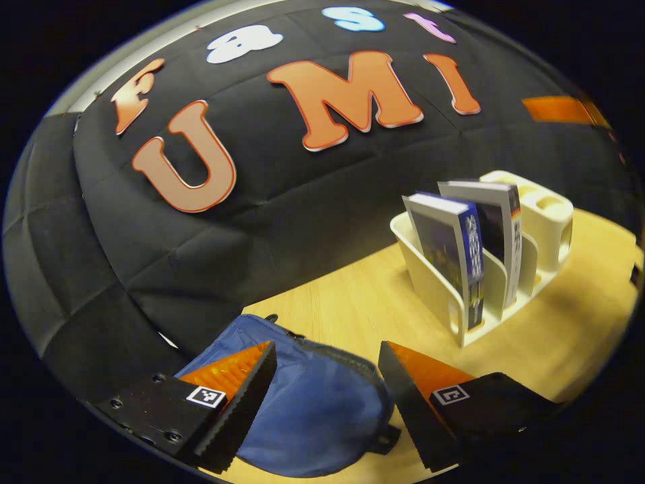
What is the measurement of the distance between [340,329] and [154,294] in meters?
0.693

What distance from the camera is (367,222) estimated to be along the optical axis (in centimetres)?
64.1

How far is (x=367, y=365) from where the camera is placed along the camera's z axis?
27.1 centimetres

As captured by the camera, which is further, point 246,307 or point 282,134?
point 246,307

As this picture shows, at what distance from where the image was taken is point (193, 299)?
67.6 cm

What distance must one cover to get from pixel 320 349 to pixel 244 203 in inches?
18.00

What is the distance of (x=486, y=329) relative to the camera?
0.828 ft

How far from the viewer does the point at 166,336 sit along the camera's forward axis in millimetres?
634

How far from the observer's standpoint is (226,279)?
0.679 m

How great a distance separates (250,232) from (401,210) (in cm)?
46.8

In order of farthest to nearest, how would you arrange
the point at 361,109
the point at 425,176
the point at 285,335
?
the point at 425,176 → the point at 361,109 → the point at 285,335

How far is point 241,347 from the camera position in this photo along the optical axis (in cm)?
36.0

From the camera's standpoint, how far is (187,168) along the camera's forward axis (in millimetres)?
471

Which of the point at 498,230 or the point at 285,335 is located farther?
the point at 285,335

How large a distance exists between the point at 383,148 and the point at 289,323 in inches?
24.08

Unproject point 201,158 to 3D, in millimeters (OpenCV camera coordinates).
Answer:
(-318, -252, 463)

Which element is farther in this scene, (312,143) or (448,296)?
(312,143)

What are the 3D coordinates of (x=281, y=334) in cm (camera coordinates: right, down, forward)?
(-7.7, 19.7, 36.5)

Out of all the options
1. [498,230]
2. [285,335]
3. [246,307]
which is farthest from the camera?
[246,307]

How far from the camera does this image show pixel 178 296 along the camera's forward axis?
64.8 centimetres

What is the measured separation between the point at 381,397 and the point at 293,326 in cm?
36.1

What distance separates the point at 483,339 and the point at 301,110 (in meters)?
0.674

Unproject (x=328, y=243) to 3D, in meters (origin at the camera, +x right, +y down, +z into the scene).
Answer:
(0.020, 0.003, 0.659)
